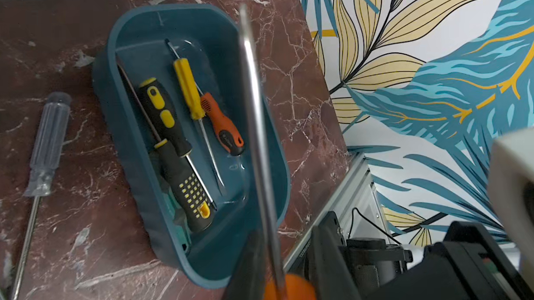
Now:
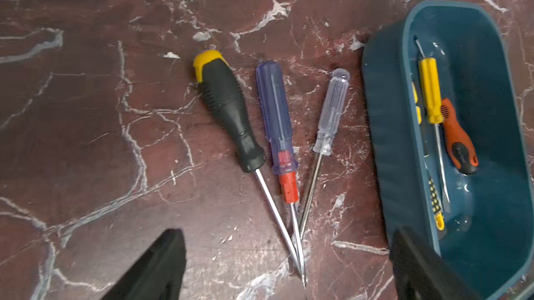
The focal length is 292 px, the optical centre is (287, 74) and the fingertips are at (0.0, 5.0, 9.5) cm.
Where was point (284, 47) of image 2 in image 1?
out of view
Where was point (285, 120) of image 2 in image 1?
out of view
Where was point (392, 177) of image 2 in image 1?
[140, 192]
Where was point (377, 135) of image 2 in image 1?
[120, 153]
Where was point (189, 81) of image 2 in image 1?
out of view
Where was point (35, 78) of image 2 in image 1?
out of view
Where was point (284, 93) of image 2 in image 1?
out of view
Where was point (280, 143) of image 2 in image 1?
out of view
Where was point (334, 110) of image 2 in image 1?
[52, 142]
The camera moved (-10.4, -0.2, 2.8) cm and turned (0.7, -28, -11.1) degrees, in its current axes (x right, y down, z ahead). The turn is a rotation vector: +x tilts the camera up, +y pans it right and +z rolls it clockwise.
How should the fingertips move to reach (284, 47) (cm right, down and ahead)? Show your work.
Match in image 1: out of view, so can't triangulate
Estimated depth ≈ 25.6 cm
Right of the camera ≈ -0.3 cm
Down from the camera ≈ -2.2 cm
From the fingertips = (right, down, depth) - fingertips = (-0.3, -2.2, 25.6) - (0.0, 5.0, 9.5) = (-0.3, -7.2, 16.1) cm
Between the fingers? no
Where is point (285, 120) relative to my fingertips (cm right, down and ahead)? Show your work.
Match in image 1: out of view, so can't triangulate
Estimated depth ≈ 22.9 cm
Right of the camera ≈ -0.1 cm
Down from the camera ≈ 3.4 cm
From the fingertips = (right, down, depth) - fingertips = (-0.1, 3.4, 22.9) - (0.0, 5.0, 9.5) = (-0.1, -1.6, 13.4) cm
Between the fingers? no
